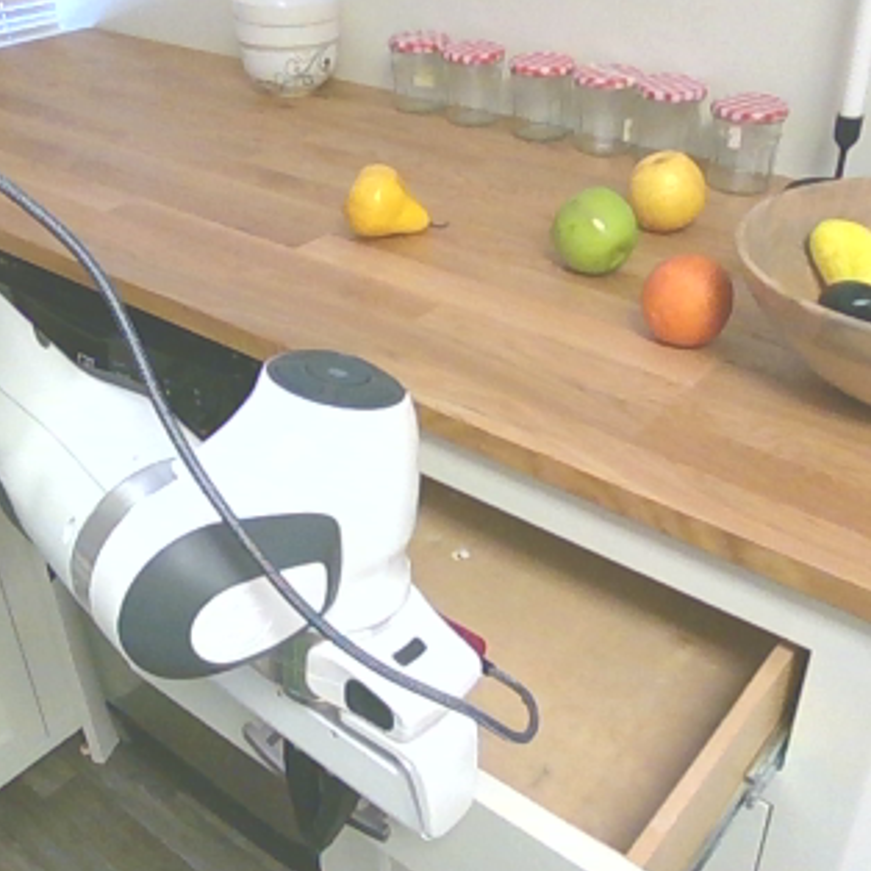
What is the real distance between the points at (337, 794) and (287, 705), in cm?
6.4
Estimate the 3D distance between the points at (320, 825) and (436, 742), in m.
0.165
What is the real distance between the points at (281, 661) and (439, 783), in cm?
10.4
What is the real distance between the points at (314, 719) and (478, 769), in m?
0.101
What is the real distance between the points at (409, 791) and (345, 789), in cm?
7.4
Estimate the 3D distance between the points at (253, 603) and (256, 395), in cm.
9.6
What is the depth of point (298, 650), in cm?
56.1
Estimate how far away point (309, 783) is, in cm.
66.7
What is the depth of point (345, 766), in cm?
61.6
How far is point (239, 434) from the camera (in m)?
0.492
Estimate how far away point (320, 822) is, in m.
0.675
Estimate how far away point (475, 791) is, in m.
0.589
